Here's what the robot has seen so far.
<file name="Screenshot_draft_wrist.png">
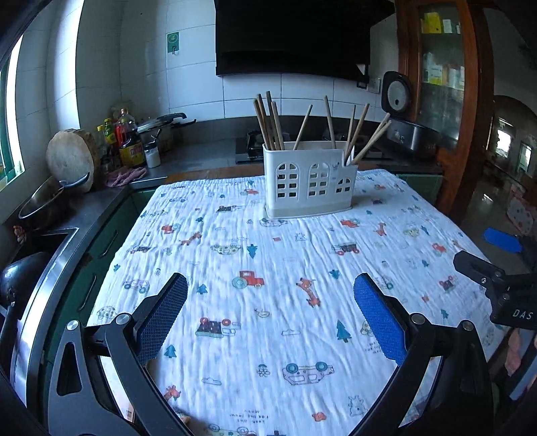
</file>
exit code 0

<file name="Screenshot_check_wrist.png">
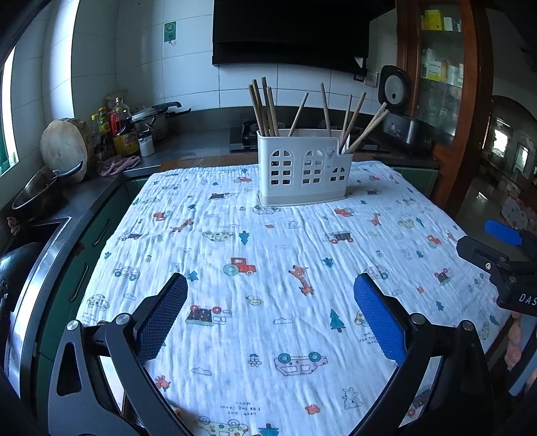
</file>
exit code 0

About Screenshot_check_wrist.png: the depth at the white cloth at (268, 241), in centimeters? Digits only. 33.4
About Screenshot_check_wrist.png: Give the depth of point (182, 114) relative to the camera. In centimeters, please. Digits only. 94.0
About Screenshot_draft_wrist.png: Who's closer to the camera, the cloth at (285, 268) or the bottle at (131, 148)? cloth
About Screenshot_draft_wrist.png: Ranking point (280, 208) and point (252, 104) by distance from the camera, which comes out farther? point (252, 104)
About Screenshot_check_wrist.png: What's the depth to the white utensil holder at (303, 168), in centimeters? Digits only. 38.2
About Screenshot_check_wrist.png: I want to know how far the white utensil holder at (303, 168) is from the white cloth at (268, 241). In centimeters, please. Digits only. 15.6
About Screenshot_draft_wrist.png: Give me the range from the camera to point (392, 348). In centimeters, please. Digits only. 6.1
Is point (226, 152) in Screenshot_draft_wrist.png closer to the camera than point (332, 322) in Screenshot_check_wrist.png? No.
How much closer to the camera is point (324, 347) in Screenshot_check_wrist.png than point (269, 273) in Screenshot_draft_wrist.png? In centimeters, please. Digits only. 11.2
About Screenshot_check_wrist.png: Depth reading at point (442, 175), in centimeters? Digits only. 86.9
